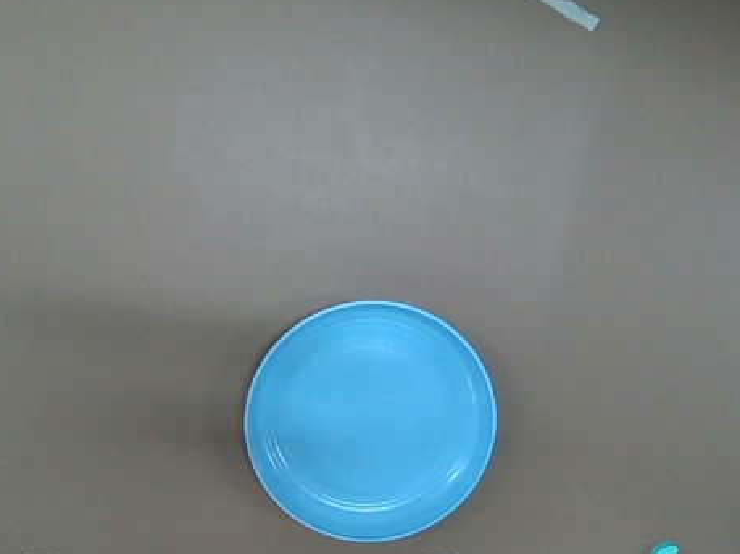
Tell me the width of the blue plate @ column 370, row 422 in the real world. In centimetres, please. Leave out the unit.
19.7
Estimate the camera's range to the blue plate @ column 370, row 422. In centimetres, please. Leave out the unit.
51.3
